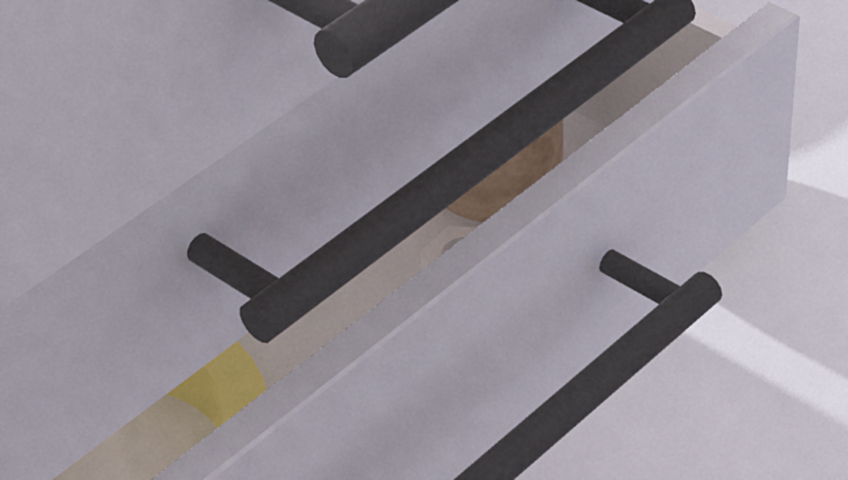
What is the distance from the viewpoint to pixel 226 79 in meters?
0.49

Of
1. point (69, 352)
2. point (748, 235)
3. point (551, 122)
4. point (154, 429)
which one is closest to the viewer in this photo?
point (69, 352)

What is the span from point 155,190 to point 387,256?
0.904 feet

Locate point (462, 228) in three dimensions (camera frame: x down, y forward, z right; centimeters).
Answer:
(-0.4, 75.1, 1.2)

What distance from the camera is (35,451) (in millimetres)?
557

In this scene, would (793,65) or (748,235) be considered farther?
(748,235)

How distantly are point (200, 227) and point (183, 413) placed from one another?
158 mm

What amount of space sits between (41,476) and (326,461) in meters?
0.10

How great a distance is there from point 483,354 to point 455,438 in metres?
0.03

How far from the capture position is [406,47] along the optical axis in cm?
60.0

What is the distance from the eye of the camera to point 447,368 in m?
0.66

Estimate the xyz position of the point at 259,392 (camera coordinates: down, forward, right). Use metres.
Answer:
(0.045, 0.685, -0.048)

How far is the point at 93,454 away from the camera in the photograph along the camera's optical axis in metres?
0.70

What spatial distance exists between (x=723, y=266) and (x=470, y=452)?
0.856ft

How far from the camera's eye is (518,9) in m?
0.63

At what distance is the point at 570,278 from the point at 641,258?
0.123 ft

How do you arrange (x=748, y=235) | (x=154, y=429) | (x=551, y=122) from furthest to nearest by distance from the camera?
(x=748, y=235), (x=154, y=429), (x=551, y=122)

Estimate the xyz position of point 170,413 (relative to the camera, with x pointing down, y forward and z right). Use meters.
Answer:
(0.053, 0.714, -0.078)

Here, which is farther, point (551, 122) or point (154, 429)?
point (154, 429)

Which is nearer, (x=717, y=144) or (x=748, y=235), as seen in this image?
(x=717, y=144)

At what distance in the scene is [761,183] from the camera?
75.9 centimetres

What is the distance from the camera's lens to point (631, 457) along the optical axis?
0.85m

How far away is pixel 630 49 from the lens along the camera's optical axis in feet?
2.02
